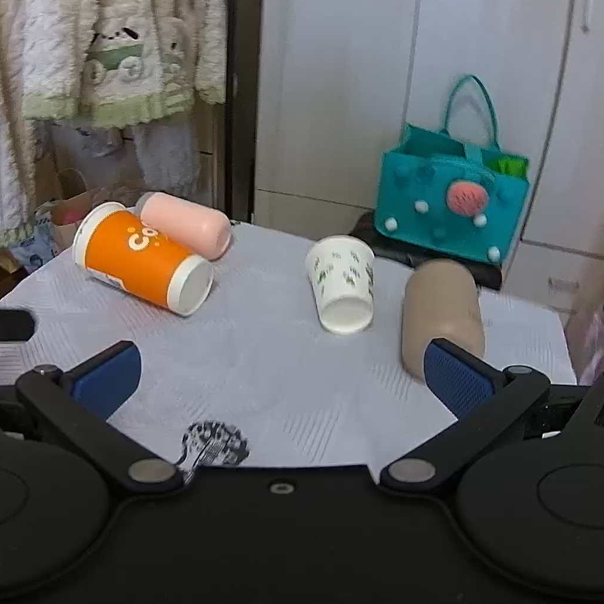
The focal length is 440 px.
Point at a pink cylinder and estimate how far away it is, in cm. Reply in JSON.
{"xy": [185, 224], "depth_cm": 49.7}
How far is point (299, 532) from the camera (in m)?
0.046
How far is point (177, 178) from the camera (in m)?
1.172
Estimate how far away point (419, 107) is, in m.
0.923
